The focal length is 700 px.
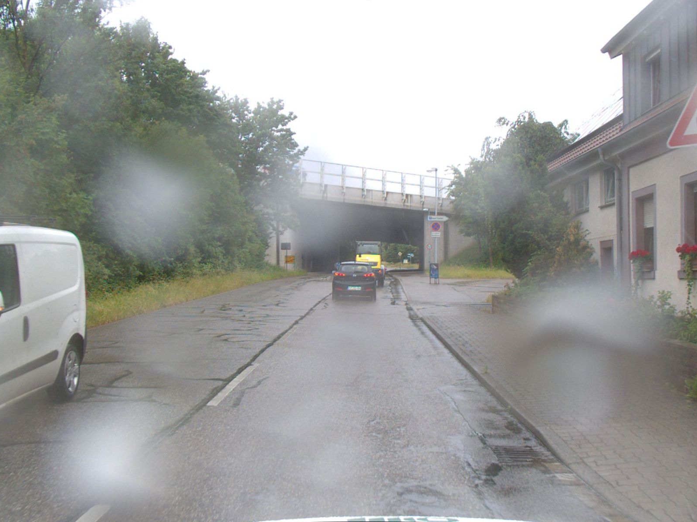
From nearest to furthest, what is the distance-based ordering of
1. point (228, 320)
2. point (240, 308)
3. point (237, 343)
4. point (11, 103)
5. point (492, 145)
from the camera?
point (237, 343) → point (228, 320) → point (11, 103) → point (240, 308) → point (492, 145)

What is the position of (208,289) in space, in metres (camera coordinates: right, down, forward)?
(-5.77, 1.12, 29.26)

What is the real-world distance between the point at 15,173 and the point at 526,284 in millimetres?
12292

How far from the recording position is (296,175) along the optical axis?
5990cm

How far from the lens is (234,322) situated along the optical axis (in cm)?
1642

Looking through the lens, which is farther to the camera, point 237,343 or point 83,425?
point 237,343

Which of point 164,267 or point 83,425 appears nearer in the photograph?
point 83,425

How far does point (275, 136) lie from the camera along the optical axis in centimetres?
5802

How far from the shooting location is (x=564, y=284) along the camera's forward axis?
52.9 feet

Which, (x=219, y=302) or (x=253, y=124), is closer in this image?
(x=219, y=302)

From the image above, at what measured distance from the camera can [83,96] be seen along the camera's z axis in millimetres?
26027

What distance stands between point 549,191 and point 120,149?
682 inches

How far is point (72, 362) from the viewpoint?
7.55 meters

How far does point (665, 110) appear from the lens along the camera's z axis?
555 cm

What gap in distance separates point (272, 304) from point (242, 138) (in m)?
39.4

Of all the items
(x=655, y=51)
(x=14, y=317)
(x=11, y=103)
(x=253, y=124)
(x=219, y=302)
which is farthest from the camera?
(x=253, y=124)

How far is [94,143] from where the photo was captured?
952 inches

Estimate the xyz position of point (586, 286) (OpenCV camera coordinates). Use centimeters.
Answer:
(521, 54, 1528)

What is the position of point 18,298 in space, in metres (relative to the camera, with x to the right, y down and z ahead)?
(-2.81, 0.31, 6.07)

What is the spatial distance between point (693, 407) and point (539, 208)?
495 inches

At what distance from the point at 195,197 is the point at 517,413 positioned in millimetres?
25844

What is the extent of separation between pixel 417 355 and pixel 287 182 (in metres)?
48.4

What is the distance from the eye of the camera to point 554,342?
11836 mm
